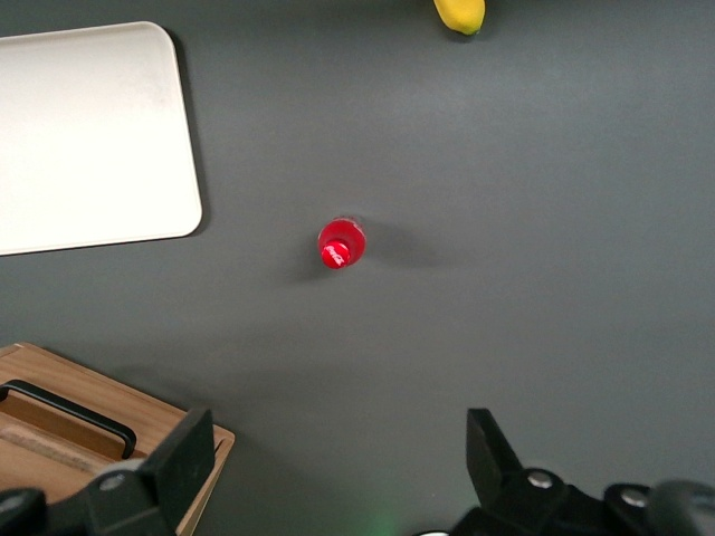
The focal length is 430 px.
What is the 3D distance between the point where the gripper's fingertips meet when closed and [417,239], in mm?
453

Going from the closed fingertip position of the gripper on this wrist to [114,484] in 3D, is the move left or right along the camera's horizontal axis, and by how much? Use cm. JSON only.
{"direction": "left", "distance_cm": 4.6}

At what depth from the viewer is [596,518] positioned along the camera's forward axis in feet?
0.302

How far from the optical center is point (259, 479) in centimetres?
66.2

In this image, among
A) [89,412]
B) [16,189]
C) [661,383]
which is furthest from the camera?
[661,383]

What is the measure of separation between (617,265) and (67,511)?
65.4 centimetres

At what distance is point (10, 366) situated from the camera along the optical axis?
57.3 centimetres

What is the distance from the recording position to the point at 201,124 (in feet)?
1.859

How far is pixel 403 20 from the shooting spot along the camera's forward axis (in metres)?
0.540

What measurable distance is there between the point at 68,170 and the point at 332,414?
503mm

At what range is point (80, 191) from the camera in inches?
23.06

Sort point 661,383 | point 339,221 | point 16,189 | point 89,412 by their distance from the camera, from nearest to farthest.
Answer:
point 339,221 → point 89,412 → point 16,189 → point 661,383

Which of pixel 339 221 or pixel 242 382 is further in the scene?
pixel 242 382

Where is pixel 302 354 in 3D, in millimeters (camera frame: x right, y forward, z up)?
(-87, 622, -124)

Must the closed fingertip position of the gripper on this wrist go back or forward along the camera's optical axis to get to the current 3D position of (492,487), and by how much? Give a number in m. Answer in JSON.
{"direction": "back", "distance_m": 0.043}

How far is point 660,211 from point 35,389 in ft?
2.762

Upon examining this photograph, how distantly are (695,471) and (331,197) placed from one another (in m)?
0.688

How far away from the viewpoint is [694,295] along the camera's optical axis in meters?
0.601

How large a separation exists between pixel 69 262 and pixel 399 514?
2.028ft

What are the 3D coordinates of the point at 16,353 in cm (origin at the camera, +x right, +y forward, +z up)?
(-49.1, 60.4, -12.0)

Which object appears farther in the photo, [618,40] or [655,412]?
[655,412]

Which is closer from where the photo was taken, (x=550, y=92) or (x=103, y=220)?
(x=550, y=92)

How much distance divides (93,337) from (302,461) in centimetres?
36.1

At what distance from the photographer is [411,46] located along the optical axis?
0.545 m

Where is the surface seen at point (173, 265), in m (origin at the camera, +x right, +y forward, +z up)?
(-0.265, 0.603, 0.005)

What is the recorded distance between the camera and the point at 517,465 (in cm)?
10.8

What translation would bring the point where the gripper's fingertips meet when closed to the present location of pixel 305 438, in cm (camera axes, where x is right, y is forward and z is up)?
(-7.6, 49.2, -20.3)
